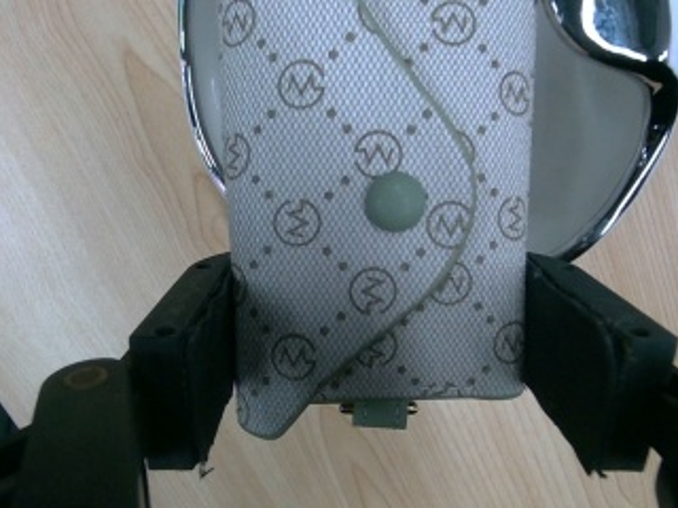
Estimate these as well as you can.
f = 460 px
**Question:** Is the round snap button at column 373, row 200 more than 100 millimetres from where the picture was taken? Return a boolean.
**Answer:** False

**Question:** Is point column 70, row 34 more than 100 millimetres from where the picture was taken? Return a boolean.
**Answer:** True

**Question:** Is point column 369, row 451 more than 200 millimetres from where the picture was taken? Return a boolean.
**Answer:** True

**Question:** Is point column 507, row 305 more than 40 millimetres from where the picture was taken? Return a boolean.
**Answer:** True

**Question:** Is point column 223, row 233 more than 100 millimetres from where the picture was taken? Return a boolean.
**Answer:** True

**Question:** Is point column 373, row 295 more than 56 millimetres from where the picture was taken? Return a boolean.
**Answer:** True

